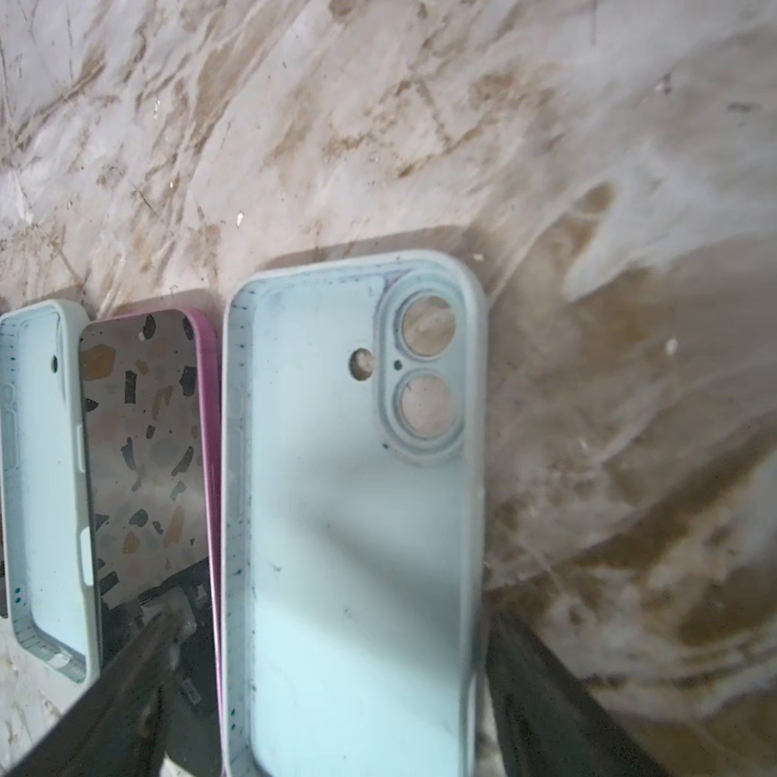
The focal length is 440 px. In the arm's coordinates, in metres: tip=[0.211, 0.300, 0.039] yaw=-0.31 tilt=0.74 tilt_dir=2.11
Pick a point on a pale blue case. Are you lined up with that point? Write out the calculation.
Pale blue case: at (353, 538)
Spot straight below the gripper: (380, 590)
Gap right in the image: about -0.008 m
Gap up in the image: about 0.011 m
Image right, in the arm's axes = (cos(yaw), sin(yaw)) = (cos(-0.31), sin(-0.31)) = (0.952, -0.305)
Image up, in the arm's axes = (-sin(yaw), cos(yaw)) = (0.305, 0.952)
Move = gap right * image right + gap up * image up = -0.008 * (0.952, -0.305) + 0.011 * (0.305, 0.952) = (-0.004, 0.013) m
New position = tip + move = (0.211, 0.300) + (-0.004, 0.013) = (0.207, 0.313) m
Distance to move = sqrt((-0.004)^2 + 0.013^2) = 0.014 m
Lined up (within 0.02 m)? 0.014 < 0.02, so yes
